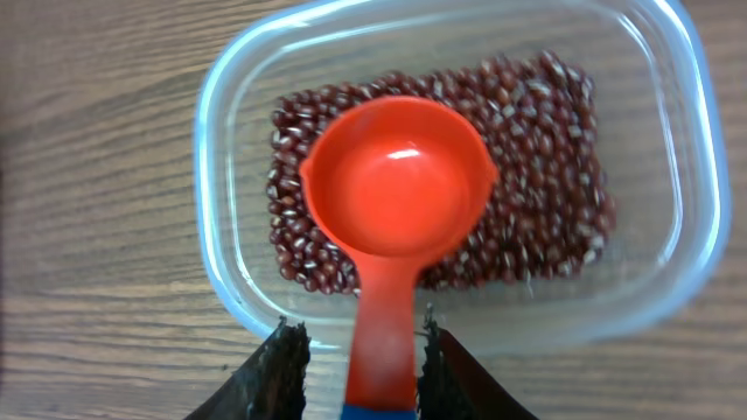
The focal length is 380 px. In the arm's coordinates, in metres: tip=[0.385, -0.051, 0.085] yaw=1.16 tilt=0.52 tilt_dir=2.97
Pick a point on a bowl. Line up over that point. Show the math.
Bowl: at (335, 41)
Where the gripper would land: (396, 293)
Error right in the picture ≈ -0.032 m
Error up in the picture ≈ 0.131 m
Picture right, in the arm's axes = (cos(yaw), sin(yaw)) = (cos(1.16), sin(1.16)) = (0.399, 0.917)
Picture up, in the arm's axes = (-sin(yaw), cos(yaw)) = (-0.917, 0.399)
Move = error right * picture right + error up * picture up = -0.032 * (0.399, 0.917) + 0.131 * (-0.917, 0.399) = (-0.133, 0.023) m
Goal = tip + move = (0.385, -0.051) + (-0.133, 0.023) = (0.252, -0.028) m
Length of the move = sqrt((-0.133)^2 + 0.023^2) = 0.135 m
Lined up before the move (within 0.02 m)? 0.135 >= 0.02, so no
